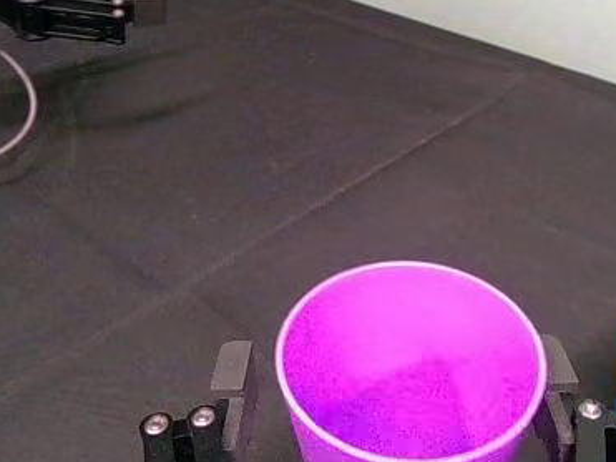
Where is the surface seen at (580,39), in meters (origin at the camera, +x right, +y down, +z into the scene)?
(0.315, -0.222, 0.726)

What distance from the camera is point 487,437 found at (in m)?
0.185

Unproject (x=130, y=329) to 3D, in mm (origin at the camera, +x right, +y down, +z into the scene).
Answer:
(-74, 41, 280)

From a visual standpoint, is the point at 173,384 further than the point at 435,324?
Yes

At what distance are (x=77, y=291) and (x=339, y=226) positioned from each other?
0.126 metres

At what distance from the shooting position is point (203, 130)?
0.416 meters

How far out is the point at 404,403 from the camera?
206 mm

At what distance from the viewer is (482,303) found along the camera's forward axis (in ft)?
0.574

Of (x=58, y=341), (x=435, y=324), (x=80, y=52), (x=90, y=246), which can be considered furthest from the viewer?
(x=80, y=52)

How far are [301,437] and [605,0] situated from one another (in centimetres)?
68.5

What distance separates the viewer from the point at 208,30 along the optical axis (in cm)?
55.3

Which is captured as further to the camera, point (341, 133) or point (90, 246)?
point (341, 133)

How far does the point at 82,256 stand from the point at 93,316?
1.72 inches

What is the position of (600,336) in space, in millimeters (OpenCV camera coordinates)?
(121, 44, 265)

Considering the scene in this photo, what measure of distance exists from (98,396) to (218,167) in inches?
6.42

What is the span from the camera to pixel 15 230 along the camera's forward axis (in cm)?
33.8

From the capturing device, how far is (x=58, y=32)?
1.133 ft

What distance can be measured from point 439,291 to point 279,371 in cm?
5.0

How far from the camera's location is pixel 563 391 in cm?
16.3

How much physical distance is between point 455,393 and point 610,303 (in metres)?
0.123

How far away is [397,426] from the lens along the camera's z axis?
209mm

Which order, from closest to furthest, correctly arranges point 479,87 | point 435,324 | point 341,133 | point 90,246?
point 435,324 < point 90,246 < point 341,133 < point 479,87

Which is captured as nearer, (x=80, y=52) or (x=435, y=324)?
(x=435, y=324)
